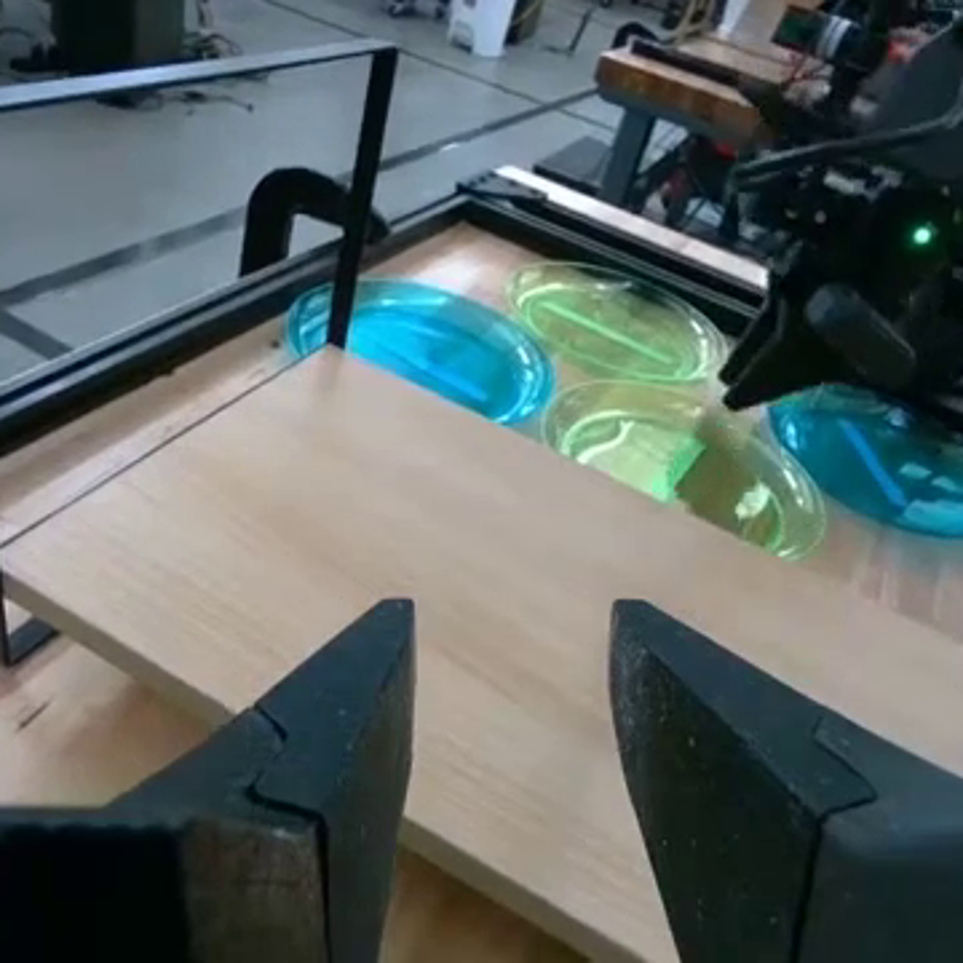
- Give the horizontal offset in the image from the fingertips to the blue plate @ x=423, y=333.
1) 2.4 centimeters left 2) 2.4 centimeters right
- 1
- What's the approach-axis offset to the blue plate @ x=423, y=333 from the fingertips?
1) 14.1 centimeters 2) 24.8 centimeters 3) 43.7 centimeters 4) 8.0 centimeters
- 3
